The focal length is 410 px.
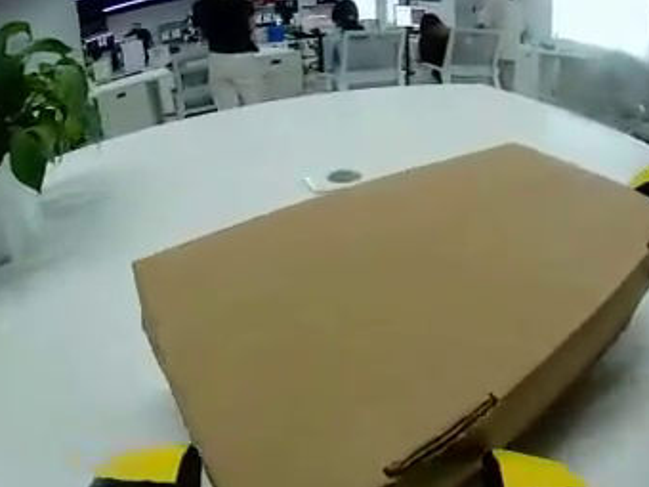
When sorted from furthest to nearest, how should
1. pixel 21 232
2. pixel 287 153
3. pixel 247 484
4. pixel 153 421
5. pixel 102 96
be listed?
pixel 102 96 > pixel 287 153 > pixel 21 232 > pixel 153 421 > pixel 247 484

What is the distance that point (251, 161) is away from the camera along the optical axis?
584mm

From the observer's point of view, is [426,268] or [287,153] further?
[287,153]

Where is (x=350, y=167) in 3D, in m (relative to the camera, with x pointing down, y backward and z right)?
(-0.101, -0.526, 0.034)

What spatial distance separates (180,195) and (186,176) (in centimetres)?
7.1

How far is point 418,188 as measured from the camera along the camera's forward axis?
21.5 centimetres

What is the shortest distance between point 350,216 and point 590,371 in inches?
7.26

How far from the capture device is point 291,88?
2.912m

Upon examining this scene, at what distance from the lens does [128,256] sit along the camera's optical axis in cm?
37.7

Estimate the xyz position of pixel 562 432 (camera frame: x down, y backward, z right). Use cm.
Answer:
(10.3, -17.6, 13.1)

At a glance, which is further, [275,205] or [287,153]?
[287,153]

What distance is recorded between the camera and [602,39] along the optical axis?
342.3 cm

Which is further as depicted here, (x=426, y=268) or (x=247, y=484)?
(x=426, y=268)

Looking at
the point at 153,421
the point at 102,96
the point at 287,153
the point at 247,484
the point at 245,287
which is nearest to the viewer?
the point at 247,484

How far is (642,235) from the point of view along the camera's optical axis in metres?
0.168

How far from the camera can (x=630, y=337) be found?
22.5 cm

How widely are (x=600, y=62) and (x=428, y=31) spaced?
2196mm

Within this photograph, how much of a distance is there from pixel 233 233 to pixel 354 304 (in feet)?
0.244

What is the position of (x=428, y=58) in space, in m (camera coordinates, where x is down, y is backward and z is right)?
(-1.456, -2.834, 0.793)

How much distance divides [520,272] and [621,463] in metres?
0.134

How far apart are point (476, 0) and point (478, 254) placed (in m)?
6.409

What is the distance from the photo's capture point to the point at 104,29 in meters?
4.951

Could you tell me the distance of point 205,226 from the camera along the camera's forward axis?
0.415m
